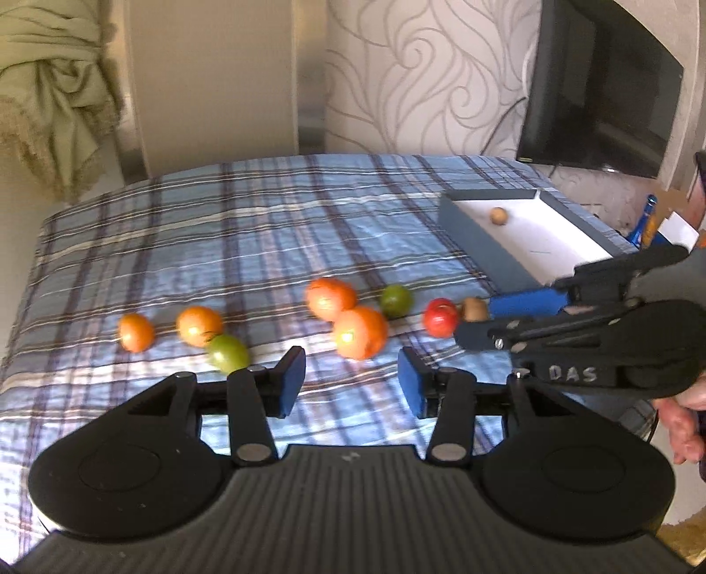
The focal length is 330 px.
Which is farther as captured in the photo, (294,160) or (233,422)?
(294,160)

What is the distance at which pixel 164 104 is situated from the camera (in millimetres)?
441

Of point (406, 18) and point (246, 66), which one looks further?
point (406, 18)

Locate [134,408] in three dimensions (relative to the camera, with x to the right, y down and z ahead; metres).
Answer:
(-0.058, 0.035, 0.068)

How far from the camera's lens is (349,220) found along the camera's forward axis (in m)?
0.387

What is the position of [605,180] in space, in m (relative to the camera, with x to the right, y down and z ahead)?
(0.944, -0.360, 0.924)

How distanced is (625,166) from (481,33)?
728 mm

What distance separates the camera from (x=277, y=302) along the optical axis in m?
0.280

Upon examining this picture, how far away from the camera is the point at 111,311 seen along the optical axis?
0.842 ft

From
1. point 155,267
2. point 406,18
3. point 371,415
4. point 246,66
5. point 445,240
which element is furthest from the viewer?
point 406,18

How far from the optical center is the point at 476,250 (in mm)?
321

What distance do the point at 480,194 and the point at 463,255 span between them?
103 millimetres

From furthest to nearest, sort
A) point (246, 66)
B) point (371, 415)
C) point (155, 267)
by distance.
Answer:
1. point (246, 66)
2. point (155, 267)
3. point (371, 415)

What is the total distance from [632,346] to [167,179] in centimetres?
51.3

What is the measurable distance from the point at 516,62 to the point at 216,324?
2.695 feet

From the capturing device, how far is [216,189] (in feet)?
1.367

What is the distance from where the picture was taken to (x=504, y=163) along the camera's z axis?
57.5 cm

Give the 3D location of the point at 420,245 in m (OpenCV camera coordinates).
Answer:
(0.074, -0.035, 0.353)

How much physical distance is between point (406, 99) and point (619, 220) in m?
1.190

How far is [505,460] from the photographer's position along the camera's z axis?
0.174 ft

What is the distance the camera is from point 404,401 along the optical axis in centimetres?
20.2

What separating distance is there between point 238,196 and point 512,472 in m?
0.435
